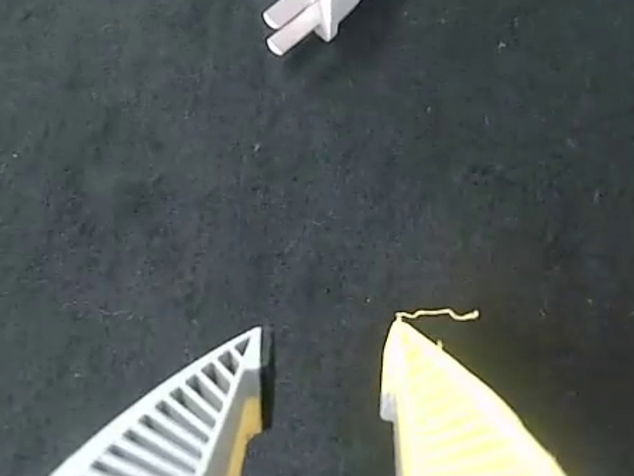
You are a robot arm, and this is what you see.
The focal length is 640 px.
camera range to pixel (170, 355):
165 millimetres.
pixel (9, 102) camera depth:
201 millimetres.
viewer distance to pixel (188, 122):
186 millimetres.
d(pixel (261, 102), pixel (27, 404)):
104 millimetres.
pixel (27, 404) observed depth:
168 millimetres.
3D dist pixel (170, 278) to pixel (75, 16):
98 millimetres.
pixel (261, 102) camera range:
184 millimetres.
